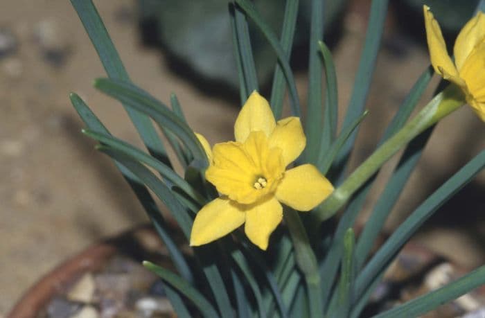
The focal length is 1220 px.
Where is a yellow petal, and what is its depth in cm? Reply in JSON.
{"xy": [437, 46], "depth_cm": 29.2}
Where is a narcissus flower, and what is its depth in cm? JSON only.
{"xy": [257, 177], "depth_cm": 28.8}
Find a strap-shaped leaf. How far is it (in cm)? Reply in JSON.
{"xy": [366, 186], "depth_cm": 36.3}
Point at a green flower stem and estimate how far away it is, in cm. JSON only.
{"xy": [391, 148], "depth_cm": 30.4}
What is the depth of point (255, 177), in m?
0.288
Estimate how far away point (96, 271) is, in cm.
43.2
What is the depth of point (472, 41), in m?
0.299
